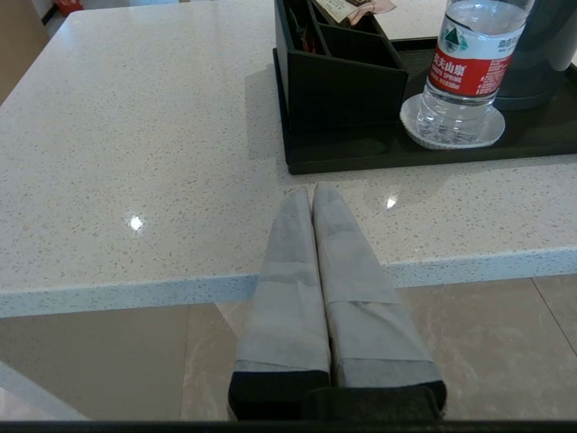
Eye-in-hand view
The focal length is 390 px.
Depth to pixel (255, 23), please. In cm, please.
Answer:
Approx. 64.8 centimetres
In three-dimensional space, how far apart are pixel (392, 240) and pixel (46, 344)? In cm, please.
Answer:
Approx. 44.7 centimetres
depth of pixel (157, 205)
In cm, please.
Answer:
Approx. 36.6 centimetres
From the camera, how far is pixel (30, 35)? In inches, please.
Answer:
Approx. 93.7 inches
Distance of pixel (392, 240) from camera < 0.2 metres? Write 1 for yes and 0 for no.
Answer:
0
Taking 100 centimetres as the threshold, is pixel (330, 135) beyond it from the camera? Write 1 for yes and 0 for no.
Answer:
0
